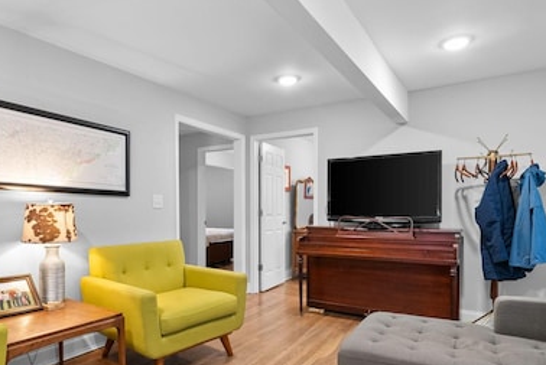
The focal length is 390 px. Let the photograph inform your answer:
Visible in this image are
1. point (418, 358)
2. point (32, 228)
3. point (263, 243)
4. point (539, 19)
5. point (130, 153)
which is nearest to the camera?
point (418, 358)

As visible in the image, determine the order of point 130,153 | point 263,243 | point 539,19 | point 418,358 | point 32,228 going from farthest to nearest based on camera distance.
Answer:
1. point 263,243
2. point 130,153
3. point 539,19
4. point 32,228
5. point 418,358

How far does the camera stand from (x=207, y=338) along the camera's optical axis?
2534 millimetres

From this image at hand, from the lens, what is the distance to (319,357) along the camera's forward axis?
110 inches

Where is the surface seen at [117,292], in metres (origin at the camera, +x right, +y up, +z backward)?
(-0.96, -0.68, -2.28)

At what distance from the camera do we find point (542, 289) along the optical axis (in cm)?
355

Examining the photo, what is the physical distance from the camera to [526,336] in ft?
6.60

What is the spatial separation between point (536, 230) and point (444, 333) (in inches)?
68.6

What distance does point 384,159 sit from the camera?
13.0 feet

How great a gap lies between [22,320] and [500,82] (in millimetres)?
4213

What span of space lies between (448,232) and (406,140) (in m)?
1.14

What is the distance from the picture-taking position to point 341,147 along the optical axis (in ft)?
14.5

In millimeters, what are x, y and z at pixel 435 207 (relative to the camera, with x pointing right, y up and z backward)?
(1462, -235, -3745)

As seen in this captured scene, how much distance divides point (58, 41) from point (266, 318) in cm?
295

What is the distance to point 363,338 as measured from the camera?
73.7 inches

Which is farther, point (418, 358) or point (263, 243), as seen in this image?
point (263, 243)

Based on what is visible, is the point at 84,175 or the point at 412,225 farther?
the point at 412,225

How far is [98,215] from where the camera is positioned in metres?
2.92

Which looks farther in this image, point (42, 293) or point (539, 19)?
point (539, 19)

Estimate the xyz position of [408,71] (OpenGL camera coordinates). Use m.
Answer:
(1.14, 0.96, -3.57)

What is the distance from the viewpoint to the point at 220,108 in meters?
4.45

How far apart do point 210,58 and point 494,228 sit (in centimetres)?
267

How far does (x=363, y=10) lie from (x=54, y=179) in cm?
231
